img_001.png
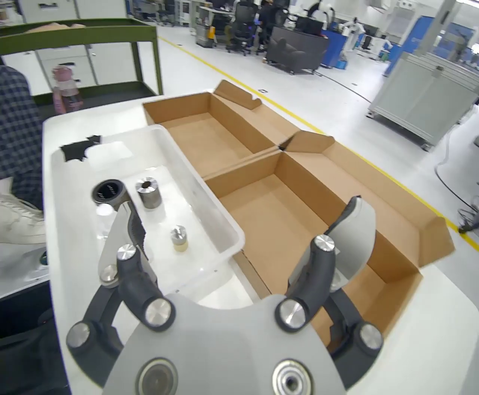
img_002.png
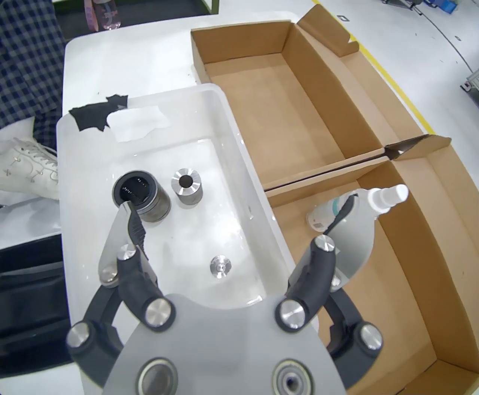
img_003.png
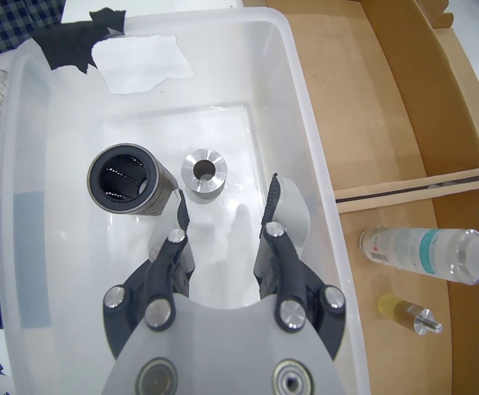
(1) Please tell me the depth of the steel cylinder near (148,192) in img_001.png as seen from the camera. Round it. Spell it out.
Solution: Thirty-two centimetres.
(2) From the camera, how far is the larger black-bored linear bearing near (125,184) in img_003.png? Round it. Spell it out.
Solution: Fifteen centimetres.
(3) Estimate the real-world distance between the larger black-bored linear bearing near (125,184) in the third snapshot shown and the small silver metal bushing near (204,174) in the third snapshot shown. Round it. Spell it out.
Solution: Seven centimetres.
